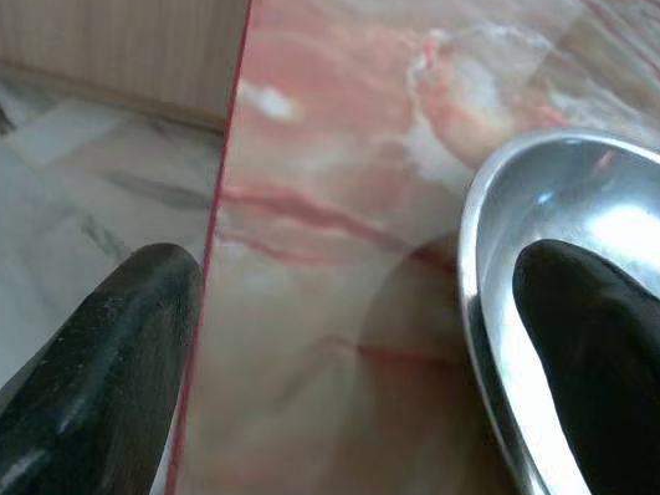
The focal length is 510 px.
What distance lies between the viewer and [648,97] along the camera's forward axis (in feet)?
1.094

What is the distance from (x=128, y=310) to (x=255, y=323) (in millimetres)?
56

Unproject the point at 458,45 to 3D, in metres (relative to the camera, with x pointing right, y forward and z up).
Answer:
(0.070, 0.274, 0.111)

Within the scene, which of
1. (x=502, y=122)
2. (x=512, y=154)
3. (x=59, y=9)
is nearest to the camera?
(x=512, y=154)

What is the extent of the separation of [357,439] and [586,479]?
0.175 ft

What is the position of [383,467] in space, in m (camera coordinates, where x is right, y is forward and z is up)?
(0.012, 0.116, -0.051)

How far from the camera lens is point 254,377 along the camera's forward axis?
0.388ft

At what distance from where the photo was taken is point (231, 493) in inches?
4.01

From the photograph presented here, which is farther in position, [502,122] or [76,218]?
[76,218]

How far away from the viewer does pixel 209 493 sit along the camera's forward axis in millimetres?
101

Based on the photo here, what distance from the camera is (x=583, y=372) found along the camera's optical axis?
77 mm

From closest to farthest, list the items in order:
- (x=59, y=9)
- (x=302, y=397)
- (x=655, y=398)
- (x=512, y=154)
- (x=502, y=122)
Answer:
(x=655, y=398) < (x=302, y=397) < (x=512, y=154) < (x=502, y=122) < (x=59, y=9)

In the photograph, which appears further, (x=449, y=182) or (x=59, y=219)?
(x=59, y=219)

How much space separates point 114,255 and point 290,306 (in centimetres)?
91.5

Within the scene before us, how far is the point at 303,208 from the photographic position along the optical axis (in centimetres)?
15.7

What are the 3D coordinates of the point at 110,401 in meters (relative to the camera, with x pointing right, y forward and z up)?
(-0.027, 0.060, -0.019)

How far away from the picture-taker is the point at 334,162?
17.7cm

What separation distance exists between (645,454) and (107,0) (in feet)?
3.537

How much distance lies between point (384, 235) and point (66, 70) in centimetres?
110.0

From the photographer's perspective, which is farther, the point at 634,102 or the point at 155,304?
the point at 634,102

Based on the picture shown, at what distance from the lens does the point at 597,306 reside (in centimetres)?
7.7

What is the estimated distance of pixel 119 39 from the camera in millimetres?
981

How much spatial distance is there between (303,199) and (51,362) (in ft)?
0.346
